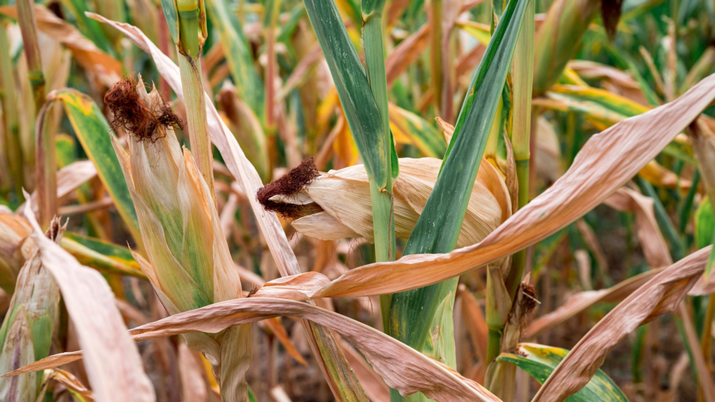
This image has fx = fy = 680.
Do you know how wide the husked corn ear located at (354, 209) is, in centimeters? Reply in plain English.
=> Edge to edge, the husked corn ear located at (354, 209) spans 6.8 centimeters.
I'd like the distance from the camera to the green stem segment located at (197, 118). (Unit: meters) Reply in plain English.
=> The green stem segment located at (197, 118) appears at a camera distance of 0.513 meters.
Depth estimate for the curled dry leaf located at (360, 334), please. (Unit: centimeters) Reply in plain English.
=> Measured from the camera, the curled dry leaf located at (360, 334) is 51.9 centimeters away.
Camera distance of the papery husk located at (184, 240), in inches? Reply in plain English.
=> The camera is separated from the papery husk located at (184, 240) by 20.4 inches.
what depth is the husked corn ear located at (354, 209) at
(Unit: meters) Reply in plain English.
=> From the viewpoint of this photo, the husked corn ear located at (354, 209) is 0.525 meters away.
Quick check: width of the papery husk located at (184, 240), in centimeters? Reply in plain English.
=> The width across the papery husk located at (184, 240) works out to 7.0 centimeters.
